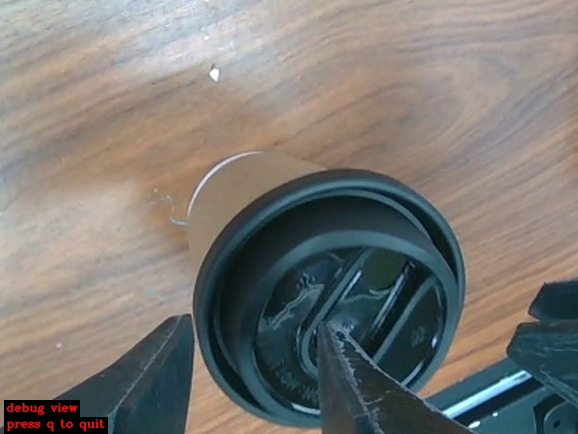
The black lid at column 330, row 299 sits 0.17m from the camera.
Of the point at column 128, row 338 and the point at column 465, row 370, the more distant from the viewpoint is the point at column 465, row 370.
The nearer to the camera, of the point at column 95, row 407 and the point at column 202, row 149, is the point at column 95, row 407.
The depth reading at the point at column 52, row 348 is 0.26m.
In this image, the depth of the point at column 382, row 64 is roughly 0.27m.
